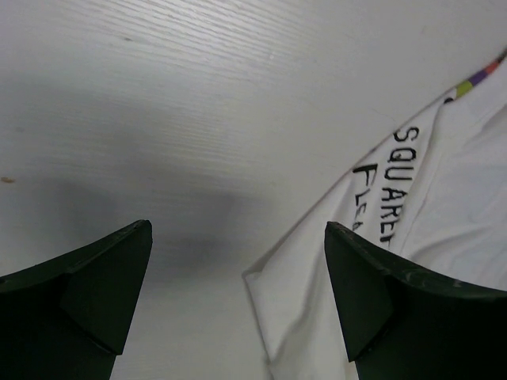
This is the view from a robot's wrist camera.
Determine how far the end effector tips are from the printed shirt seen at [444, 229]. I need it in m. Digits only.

0.233

